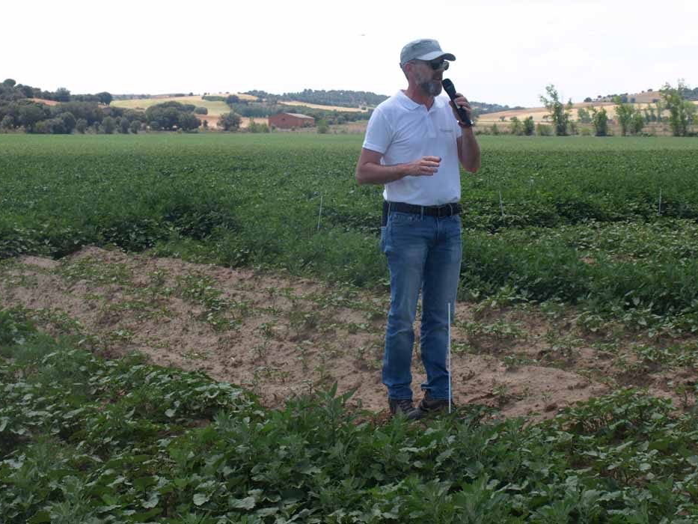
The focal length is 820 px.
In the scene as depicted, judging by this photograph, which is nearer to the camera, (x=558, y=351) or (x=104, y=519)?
(x=104, y=519)

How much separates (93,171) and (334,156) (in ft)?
40.6

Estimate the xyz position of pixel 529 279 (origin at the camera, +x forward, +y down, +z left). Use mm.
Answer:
(8534, 185, -1895)

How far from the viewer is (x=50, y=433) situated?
4.91m

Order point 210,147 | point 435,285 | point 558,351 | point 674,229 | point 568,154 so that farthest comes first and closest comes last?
point 210,147, point 568,154, point 674,229, point 558,351, point 435,285

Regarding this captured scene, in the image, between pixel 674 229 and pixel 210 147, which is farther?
pixel 210 147

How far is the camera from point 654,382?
5.74 m

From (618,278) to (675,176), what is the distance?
495 inches

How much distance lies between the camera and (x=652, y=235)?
11593 mm

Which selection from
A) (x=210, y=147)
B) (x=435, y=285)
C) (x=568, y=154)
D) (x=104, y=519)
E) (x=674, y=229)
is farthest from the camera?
(x=210, y=147)

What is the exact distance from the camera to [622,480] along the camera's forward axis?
395 cm

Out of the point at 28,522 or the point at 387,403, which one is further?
the point at 387,403

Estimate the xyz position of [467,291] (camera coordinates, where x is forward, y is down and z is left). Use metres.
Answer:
(8.50, 0.31, -1.24)

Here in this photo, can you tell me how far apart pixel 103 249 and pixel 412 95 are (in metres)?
8.34

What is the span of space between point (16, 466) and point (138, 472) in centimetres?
60

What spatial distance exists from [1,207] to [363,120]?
65.9m

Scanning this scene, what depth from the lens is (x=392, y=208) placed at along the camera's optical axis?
4.90 meters

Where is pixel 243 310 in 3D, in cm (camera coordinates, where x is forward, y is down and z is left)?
(827, 49, 106)

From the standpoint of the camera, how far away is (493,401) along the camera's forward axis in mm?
5497

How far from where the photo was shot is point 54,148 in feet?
152

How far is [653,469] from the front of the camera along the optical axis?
13.0 feet

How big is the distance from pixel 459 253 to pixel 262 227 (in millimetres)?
6752

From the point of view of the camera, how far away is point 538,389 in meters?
5.65
